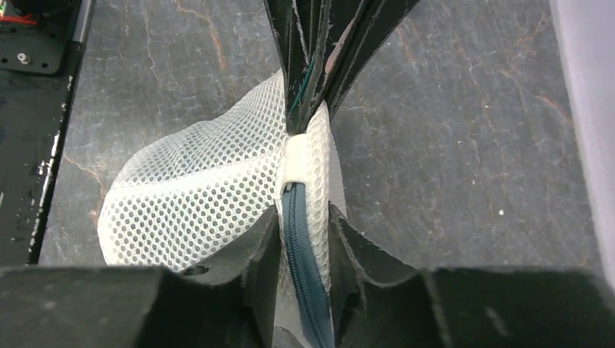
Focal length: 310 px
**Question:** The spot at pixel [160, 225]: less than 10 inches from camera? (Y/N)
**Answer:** Y

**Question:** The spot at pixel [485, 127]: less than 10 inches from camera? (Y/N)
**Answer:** N

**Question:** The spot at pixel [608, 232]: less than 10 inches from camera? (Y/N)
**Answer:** N

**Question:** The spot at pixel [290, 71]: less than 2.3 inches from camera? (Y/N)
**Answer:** N

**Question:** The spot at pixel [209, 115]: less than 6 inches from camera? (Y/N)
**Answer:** N

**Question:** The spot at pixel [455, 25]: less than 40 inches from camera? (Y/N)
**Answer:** Y

